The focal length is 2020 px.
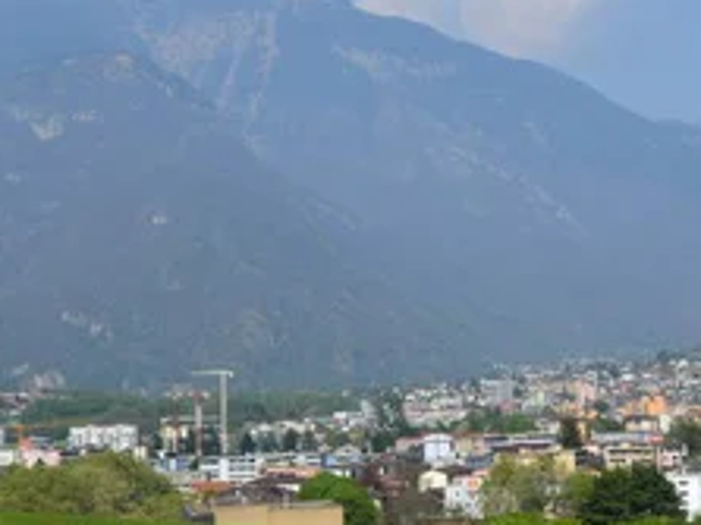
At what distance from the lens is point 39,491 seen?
7536 cm

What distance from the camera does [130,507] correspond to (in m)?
76.0

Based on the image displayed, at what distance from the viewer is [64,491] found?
76538 mm

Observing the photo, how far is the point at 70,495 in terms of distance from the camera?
76.3 m
